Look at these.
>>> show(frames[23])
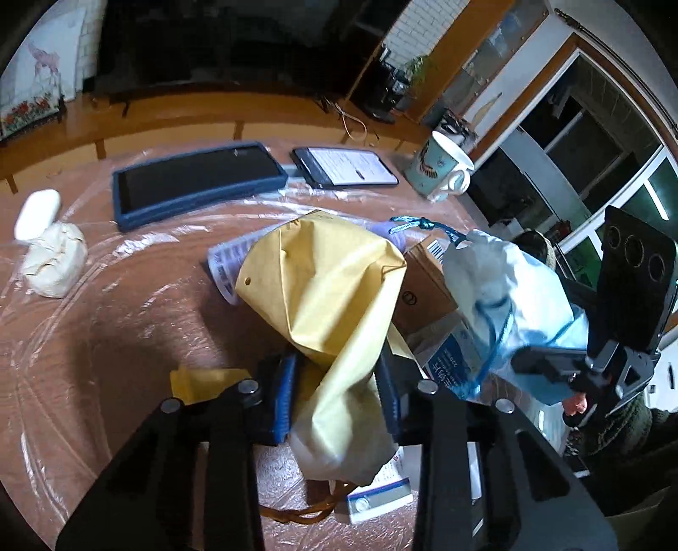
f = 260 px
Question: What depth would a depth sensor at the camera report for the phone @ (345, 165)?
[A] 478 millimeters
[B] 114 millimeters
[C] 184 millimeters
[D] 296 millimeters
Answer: [D] 296 millimeters

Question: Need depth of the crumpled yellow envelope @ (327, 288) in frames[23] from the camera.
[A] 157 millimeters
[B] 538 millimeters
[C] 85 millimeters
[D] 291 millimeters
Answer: [C] 85 millimeters

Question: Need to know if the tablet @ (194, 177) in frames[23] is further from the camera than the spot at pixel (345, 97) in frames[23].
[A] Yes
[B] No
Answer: [B] No

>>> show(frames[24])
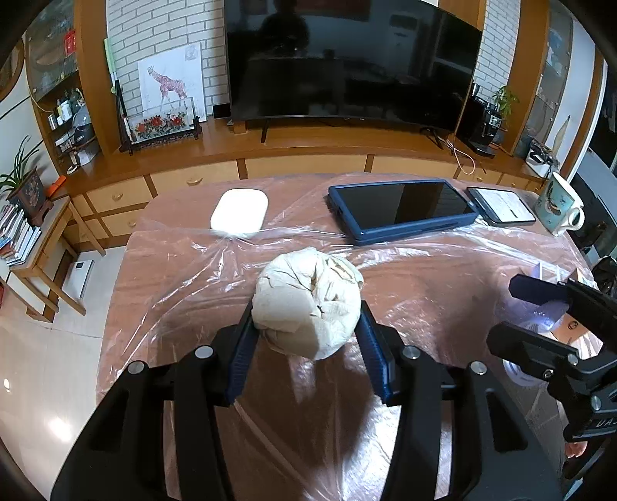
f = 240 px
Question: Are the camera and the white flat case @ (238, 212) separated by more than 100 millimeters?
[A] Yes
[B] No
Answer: [A] Yes

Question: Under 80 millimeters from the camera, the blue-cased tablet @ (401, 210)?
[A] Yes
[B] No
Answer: [B] No

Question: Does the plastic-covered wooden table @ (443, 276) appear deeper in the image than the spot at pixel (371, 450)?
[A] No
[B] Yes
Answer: [B] Yes

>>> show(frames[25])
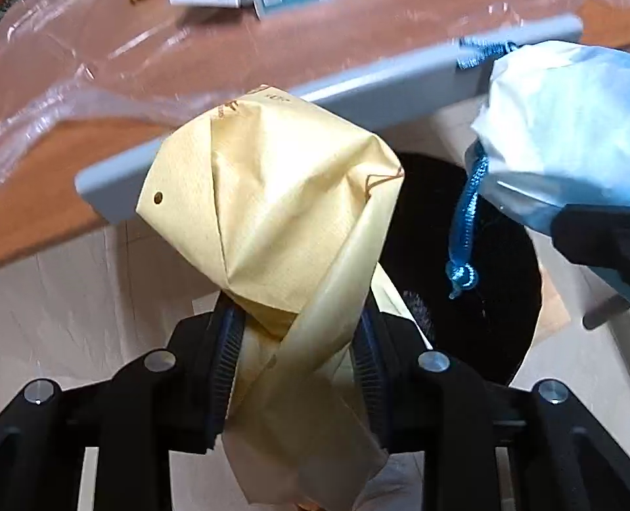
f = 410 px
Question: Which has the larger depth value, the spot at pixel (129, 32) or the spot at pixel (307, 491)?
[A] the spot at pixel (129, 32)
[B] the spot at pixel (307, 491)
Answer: [A] the spot at pixel (129, 32)

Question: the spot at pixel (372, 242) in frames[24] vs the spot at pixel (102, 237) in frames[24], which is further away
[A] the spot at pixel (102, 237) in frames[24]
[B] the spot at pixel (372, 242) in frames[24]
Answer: [A] the spot at pixel (102, 237) in frames[24]

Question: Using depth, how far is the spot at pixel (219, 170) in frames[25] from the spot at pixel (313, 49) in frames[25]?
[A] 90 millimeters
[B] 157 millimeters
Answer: [B] 157 millimeters

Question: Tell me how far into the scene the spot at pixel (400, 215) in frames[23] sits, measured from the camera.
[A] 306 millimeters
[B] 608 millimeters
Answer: [A] 306 millimeters

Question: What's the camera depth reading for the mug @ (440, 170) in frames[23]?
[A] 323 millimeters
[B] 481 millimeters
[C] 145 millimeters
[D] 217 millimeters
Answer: [A] 323 millimeters

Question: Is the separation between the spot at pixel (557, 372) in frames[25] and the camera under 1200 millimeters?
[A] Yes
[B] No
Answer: [A] Yes

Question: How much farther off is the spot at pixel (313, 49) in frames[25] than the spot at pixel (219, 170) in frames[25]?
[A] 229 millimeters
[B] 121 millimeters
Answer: [B] 121 millimeters

